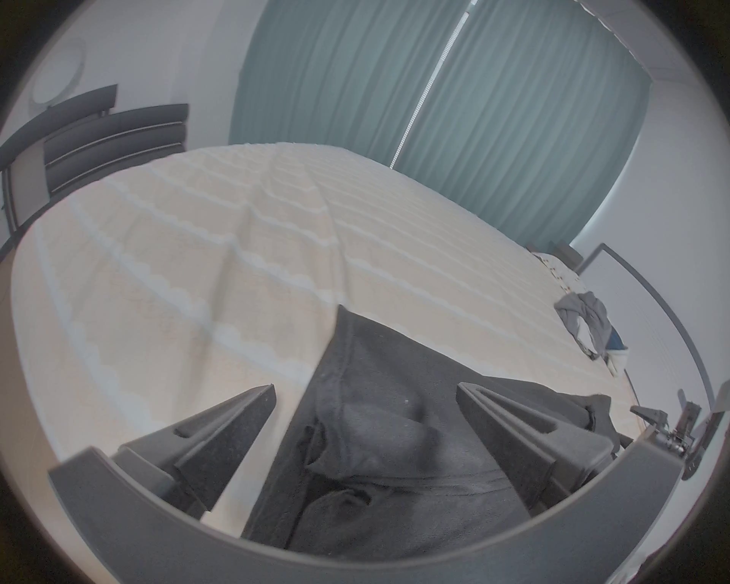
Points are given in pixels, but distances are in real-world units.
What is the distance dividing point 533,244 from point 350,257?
1.913 m

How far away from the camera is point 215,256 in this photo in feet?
0.506

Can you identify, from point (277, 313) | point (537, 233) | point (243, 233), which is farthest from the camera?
point (537, 233)

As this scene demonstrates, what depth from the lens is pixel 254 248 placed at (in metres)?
0.185

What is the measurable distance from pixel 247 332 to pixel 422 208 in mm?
584

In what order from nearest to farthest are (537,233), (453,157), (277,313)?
1. (277,313)
2. (453,157)
3. (537,233)

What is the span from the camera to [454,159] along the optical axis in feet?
3.875

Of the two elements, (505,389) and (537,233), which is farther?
(537,233)

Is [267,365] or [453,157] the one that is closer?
[267,365]

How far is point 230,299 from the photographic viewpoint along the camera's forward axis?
138mm

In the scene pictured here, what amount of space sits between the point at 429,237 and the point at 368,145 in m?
1.319

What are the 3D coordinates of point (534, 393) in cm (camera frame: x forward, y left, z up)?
(16.7, -19.7, -11.7)

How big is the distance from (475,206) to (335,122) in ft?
4.115

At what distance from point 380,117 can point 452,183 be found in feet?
2.370

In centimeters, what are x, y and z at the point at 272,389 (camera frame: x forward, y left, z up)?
(9.3, 4.9, -5.2)

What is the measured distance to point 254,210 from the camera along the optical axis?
22.9 cm

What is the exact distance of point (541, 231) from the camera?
127.9 cm

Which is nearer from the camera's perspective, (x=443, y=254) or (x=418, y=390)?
(x=418, y=390)

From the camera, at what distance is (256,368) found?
0.115 metres

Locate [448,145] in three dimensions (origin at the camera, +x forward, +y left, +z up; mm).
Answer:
(1135, -597, 1047)

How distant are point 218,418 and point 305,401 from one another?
61 mm

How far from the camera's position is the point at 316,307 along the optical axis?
0.167 metres

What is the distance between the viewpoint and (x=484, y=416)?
0.216ft
